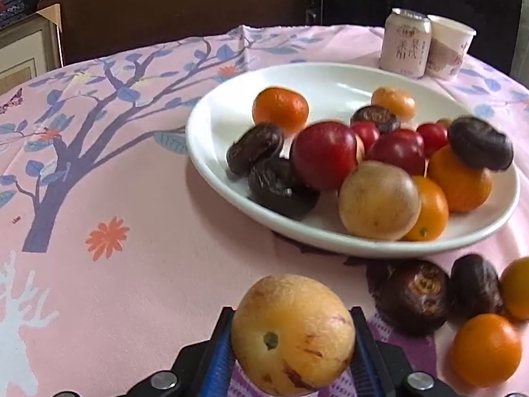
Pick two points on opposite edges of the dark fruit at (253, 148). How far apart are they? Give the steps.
Actual span ≈ 4.0 cm
Edge pixels: (228, 164), (282, 130)
Span in the image = √((282 - 228)² + (164 - 130)²) = 64 px
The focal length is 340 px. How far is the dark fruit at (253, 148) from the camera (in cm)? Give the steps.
Depth = focal length × actual span / span in the image = 340 × 4.0 / 64 = 21.2 cm
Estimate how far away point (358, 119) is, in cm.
26.0
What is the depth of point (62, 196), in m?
0.223
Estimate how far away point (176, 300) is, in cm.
17.2
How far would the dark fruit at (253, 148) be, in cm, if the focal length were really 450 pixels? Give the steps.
Depth = focal length × actual span / span in the image = 450 × 4.0 / 64 = 28.1 cm
